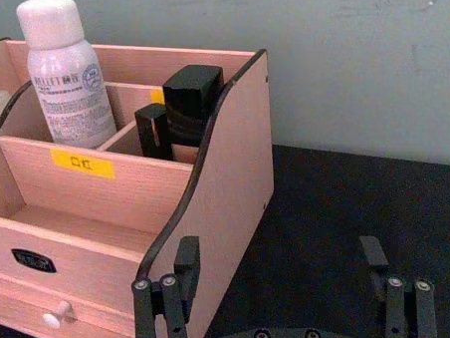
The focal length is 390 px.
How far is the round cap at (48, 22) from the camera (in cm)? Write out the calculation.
Physical size ≈ 3.6 cm
Edges: (22, 30), (79, 14)
Apparent size = √((79 − 22)² + (30 − 14)²) = 59 px
Distance = focal length × physical size ÷ apparent size = 390 × 3.6 ÷ 59 = 23.8 cm
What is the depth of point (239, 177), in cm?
27.8
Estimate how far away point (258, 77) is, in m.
0.292
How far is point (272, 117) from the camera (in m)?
0.442
